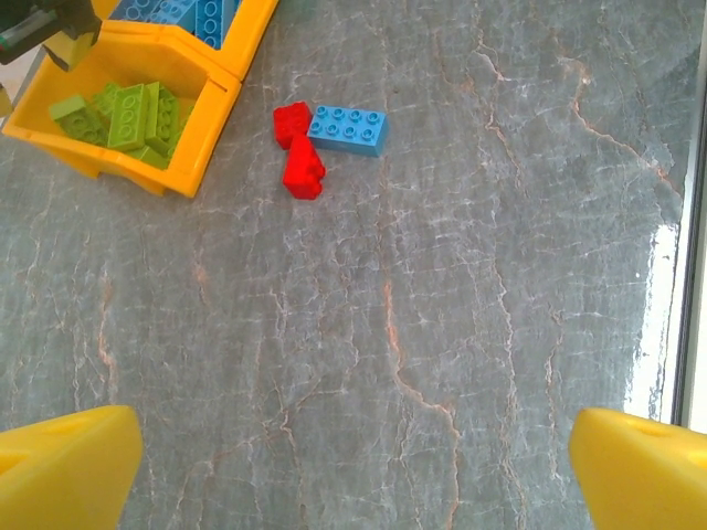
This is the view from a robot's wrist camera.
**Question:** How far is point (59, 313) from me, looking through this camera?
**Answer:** ~41.4 centimeters

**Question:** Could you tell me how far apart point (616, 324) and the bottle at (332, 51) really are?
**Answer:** not in view

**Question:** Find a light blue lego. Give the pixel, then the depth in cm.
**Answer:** (348, 126), 36.9 centimeters

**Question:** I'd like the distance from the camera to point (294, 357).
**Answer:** ~34.2 centimeters

